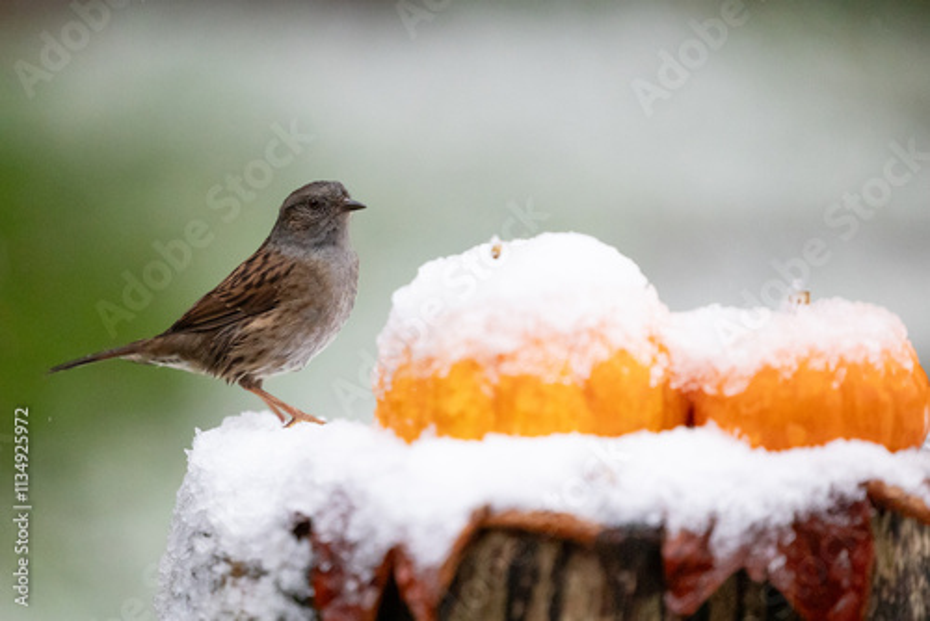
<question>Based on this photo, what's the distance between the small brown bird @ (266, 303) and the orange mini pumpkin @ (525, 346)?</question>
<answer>Around 19.1 centimeters.</answer>
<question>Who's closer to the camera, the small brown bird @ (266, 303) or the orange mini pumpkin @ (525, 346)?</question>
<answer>The orange mini pumpkin.</answer>
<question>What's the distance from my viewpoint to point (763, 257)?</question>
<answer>Around 80.9 centimeters.</answer>
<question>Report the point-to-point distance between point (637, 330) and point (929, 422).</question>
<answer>Around 10.2 centimeters.</answer>
